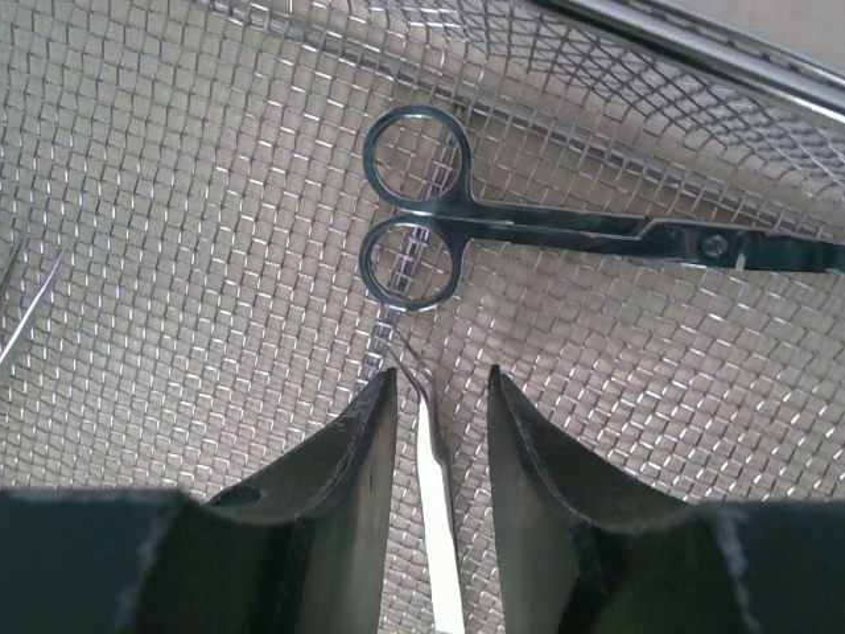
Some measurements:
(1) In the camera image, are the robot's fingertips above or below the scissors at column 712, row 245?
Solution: below
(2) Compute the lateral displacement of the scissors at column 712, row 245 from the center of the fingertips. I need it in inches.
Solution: 2.7 inches right
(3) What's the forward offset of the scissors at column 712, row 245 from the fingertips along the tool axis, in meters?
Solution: 0.023 meters
